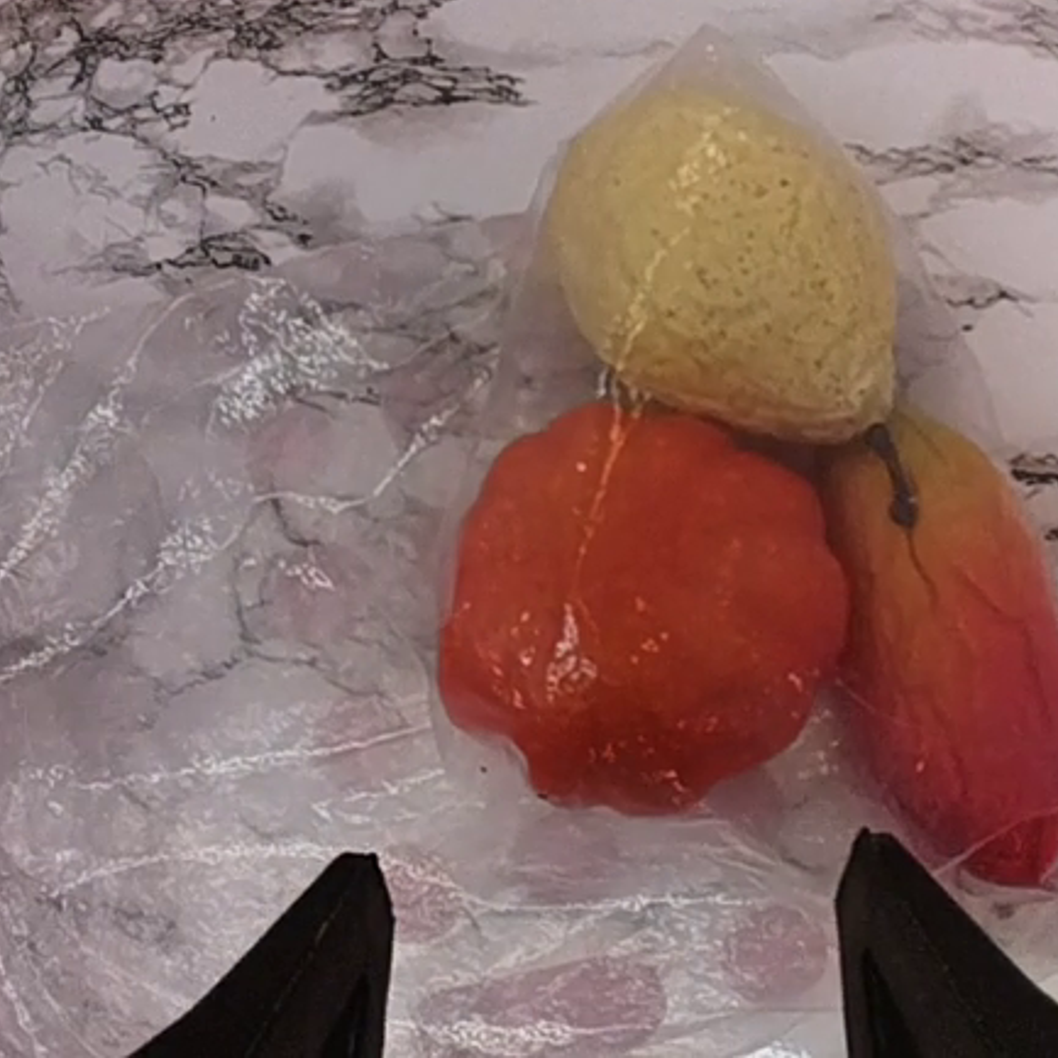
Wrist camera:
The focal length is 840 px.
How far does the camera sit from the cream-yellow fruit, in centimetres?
14.5
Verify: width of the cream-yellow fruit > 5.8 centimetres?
Yes
